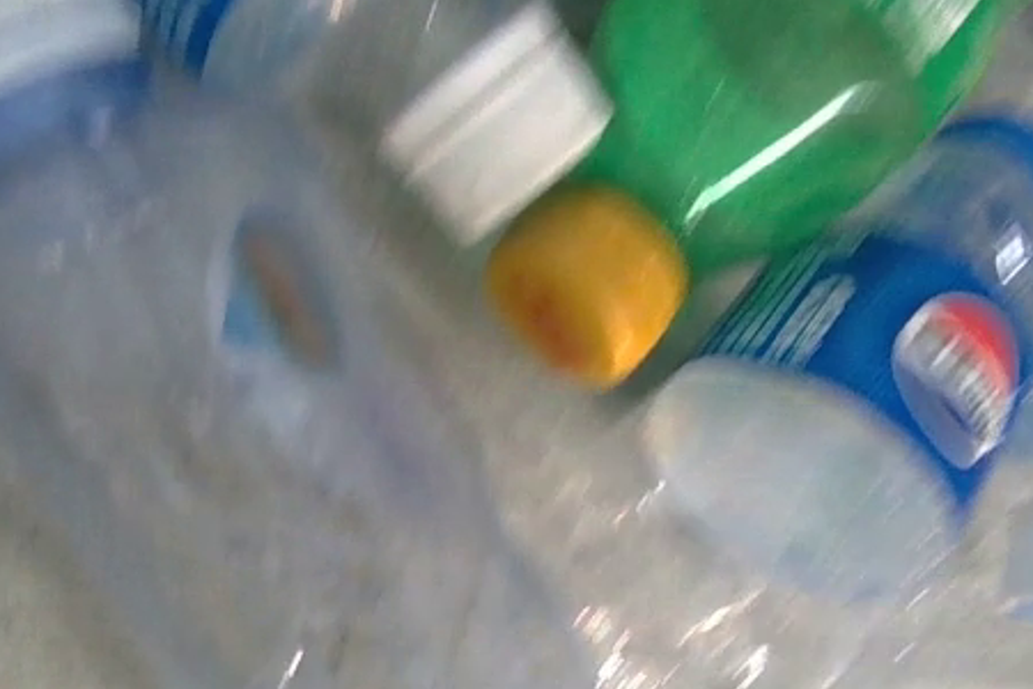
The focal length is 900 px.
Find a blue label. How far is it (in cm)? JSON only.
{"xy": [884, 320], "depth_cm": 14.8}
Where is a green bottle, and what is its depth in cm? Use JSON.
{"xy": [793, 40], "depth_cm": 13.9}
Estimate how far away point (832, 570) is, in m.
0.162
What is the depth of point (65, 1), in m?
0.107
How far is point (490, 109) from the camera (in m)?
0.128
